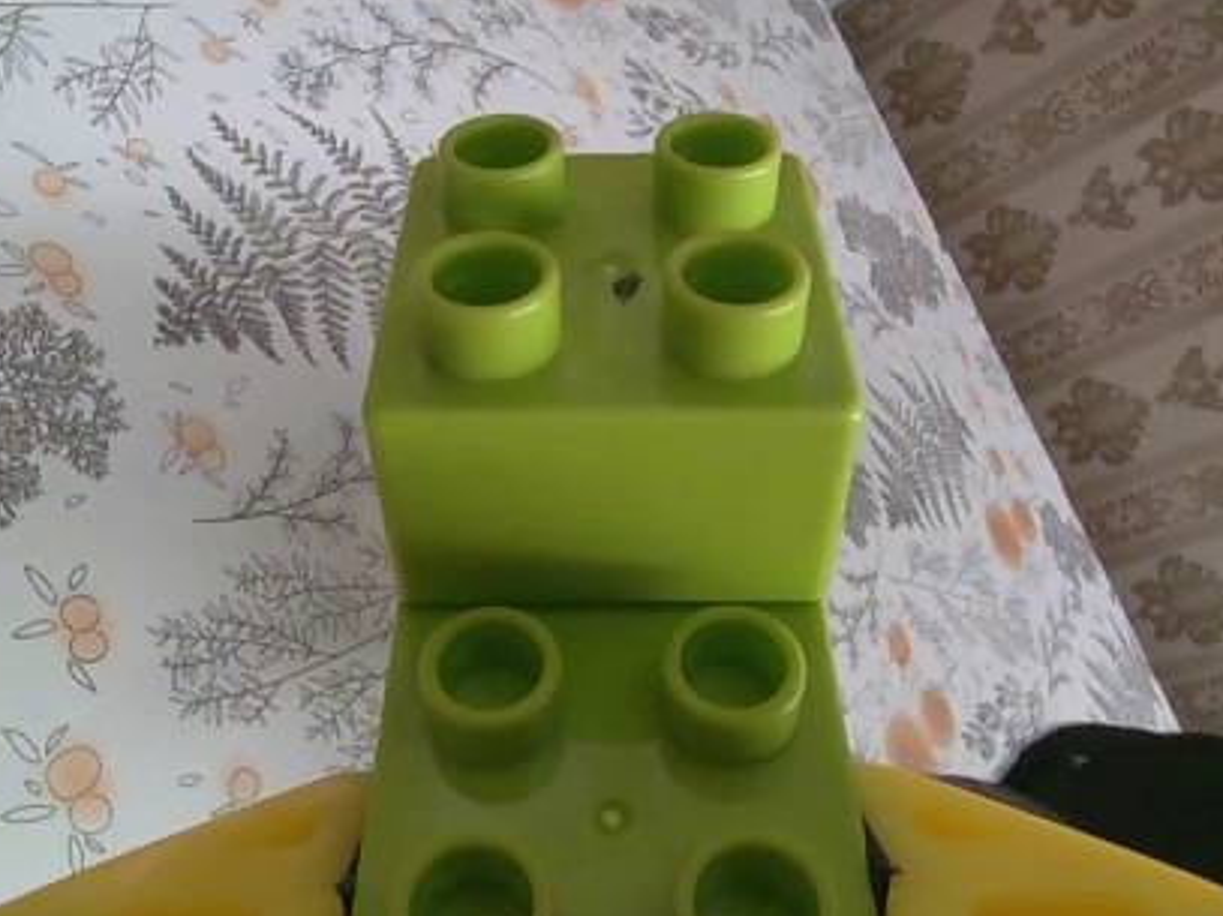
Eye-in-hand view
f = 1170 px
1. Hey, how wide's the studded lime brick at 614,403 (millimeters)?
Maybe 30 millimeters.
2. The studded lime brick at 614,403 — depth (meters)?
0.072 meters, roughly.
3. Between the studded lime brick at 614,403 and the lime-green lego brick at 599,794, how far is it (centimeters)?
Roughly 2.5 centimeters.
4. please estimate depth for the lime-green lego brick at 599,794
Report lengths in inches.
Somewhere near 2.9 inches.
